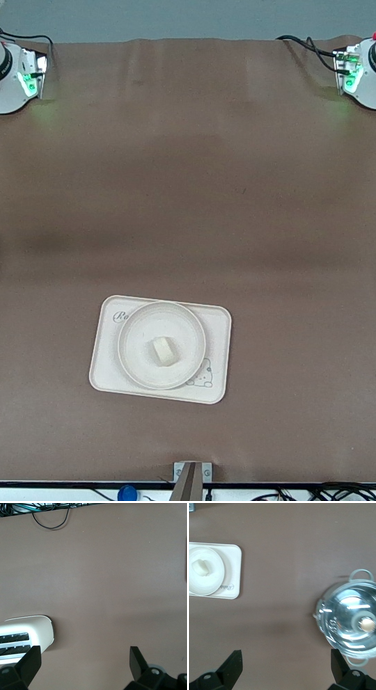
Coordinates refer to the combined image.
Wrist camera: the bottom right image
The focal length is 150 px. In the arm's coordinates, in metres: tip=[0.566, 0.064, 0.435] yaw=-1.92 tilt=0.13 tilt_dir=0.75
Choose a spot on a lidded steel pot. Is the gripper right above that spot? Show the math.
Lidded steel pot: at (360, 624)
Going straight down, the gripper lands at: (305, 605)
Gap right in the picture ≈ 0.157 m
Gap up in the picture ≈ -0.032 m
Picture right, in the arm's axes = (cos(yaw), sin(yaw)) = (cos(-1.92), sin(-1.92)) = (-0.342, -0.940)
Picture up, in the arm's axes = (-sin(yaw), cos(yaw)) = (0.940, -0.342)
Move = gap right · picture right + gap up · picture up = 0.157 · (-0.342, -0.940) + (-0.032) · (0.940, -0.342) = (-0.084, -0.137) m
New position = tip + move = (0.566, 0.064) + (-0.084, -0.137) = (0.482, -0.073) m
Length of the move = √((-0.084)² + (-0.137)²) = 0.161 m
Lined up (within 0.02 m)? 0.161 ≥ 0.02, so no
